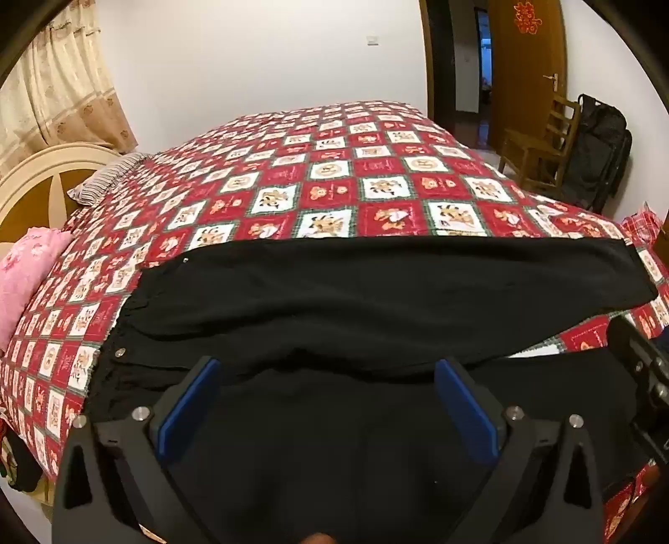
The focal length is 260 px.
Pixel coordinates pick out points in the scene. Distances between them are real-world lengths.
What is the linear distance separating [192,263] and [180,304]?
71 mm

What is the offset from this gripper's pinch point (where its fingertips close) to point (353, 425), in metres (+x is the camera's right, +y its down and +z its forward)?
(0.020, 0.069, 0.039)

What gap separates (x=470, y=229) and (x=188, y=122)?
2226 millimetres

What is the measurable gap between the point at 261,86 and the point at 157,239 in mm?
1823

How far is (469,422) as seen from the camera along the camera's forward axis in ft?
0.23

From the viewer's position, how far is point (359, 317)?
230 mm

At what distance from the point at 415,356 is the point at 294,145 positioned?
653 millimetres

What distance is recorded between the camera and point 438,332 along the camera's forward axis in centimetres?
21.1

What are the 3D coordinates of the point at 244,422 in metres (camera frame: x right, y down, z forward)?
(-0.065, 0.108, 0.174)

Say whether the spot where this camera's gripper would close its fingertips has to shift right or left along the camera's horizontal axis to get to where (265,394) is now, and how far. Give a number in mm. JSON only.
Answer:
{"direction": "left", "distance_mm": 50}

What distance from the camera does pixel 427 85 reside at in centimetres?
156.9

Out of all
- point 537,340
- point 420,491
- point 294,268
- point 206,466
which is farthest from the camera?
point 294,268

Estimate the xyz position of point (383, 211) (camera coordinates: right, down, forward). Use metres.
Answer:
(0.082, -0.107, 0.357)

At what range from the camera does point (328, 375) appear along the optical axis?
0.650 feet

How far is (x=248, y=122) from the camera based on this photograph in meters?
1.07

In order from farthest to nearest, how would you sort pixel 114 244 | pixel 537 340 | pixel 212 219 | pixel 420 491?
pixel 114 244 → pixel 212 219 → pixel 537 340 → pixel 420 491

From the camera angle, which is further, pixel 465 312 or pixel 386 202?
pixel 386 202

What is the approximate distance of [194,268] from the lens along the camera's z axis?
31.2 centimetres

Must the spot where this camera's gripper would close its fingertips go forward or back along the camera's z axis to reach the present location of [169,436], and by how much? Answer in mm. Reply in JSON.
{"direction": "back", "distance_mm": 72}

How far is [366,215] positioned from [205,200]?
0.34m

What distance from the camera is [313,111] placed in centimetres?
102.5

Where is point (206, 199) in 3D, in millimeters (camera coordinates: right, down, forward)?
(-255, -182, 479)

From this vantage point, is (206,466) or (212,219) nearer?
(206,466)

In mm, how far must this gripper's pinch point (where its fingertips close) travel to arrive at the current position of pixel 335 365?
73

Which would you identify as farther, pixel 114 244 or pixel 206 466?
pixel 114 244

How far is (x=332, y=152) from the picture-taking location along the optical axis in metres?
0.54

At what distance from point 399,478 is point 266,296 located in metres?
0.21
